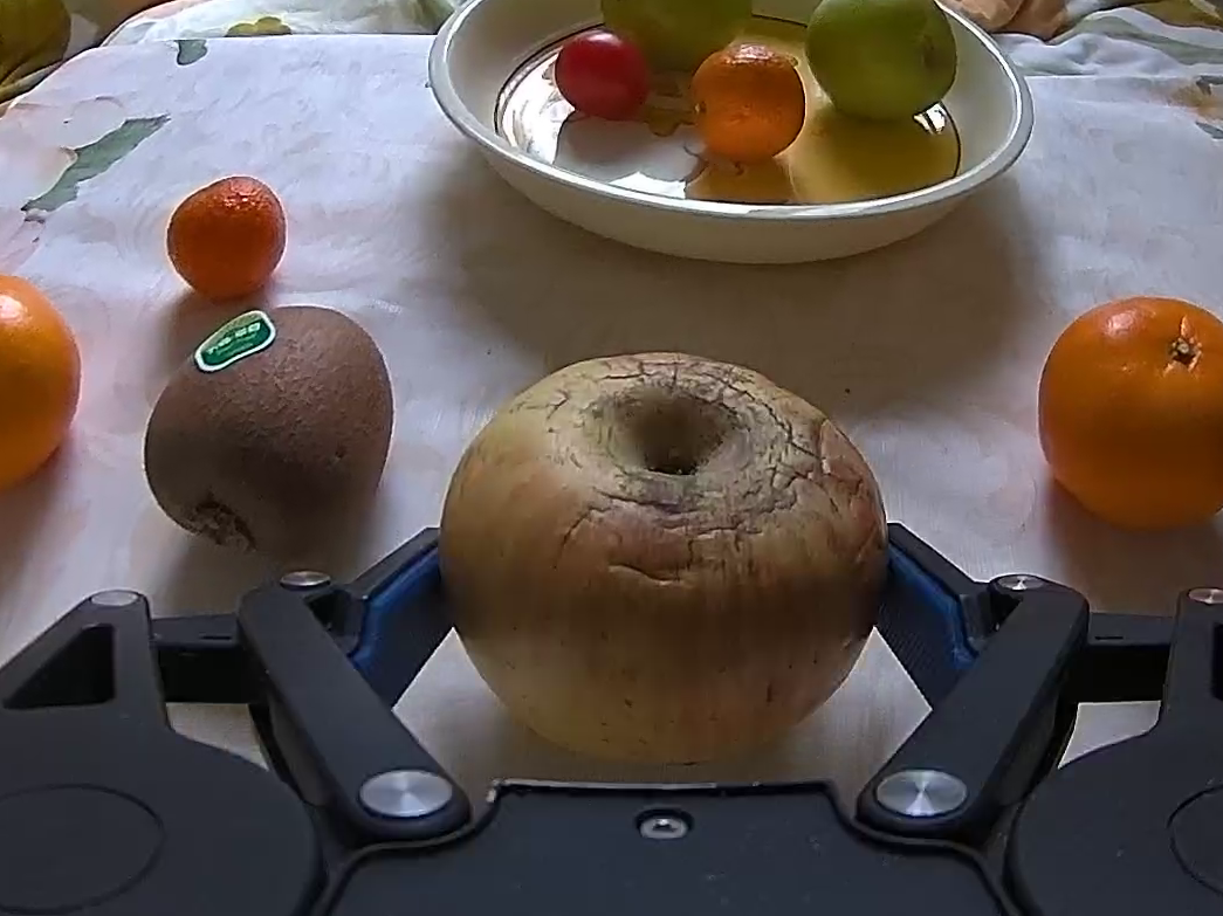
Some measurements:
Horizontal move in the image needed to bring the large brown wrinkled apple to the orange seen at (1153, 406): right.
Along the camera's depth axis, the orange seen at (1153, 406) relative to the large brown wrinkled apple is farther.
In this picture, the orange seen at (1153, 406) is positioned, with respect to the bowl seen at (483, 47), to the right.
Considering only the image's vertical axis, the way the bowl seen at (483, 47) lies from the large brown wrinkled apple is up.
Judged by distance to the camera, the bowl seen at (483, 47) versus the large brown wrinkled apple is farther.
